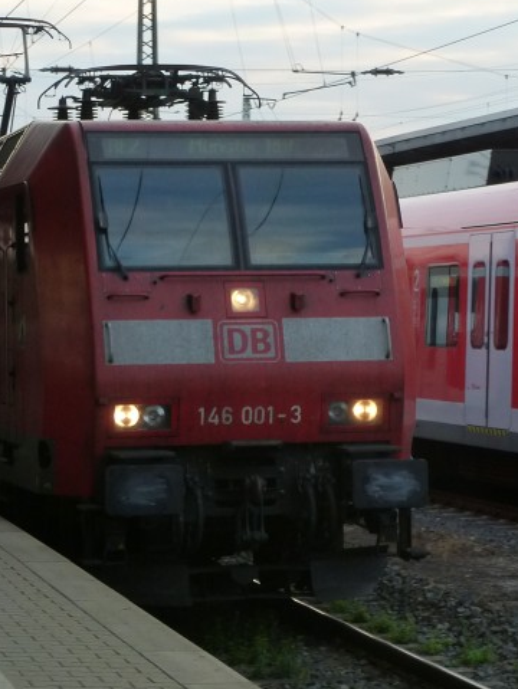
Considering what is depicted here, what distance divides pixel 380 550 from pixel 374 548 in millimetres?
34

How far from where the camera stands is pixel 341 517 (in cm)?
1082

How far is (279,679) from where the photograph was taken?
9.87 m

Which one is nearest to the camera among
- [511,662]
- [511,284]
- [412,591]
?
[511,662]

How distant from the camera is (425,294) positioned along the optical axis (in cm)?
1970

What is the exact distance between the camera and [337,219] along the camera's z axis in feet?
36.9

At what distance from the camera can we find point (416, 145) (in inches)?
1046

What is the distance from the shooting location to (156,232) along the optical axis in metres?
10.9

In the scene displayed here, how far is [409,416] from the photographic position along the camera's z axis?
36.4 feet

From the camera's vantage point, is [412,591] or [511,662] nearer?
[511,662]

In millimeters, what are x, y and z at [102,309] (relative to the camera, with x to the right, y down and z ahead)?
(-860, -190, 10502)

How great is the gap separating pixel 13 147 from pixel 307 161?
1968 millimetres

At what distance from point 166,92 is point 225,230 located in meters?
4.99

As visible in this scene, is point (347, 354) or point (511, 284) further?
point (511, 284)

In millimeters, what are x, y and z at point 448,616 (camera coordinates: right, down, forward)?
(1151, 1655, 11780)

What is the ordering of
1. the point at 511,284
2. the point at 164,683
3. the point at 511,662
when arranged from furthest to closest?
the point at 511,284 > the point at 511,662 > the point at 164,683

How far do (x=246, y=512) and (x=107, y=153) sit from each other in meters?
2.20

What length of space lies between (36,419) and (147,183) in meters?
1.51

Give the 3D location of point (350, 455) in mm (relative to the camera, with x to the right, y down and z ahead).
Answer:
(511, 619, 10769)

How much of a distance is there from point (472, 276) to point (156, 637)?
10343 millimetres

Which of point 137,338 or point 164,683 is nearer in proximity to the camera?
point 164,683

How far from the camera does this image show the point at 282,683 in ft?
32.0

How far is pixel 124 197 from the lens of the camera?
10.9 metres
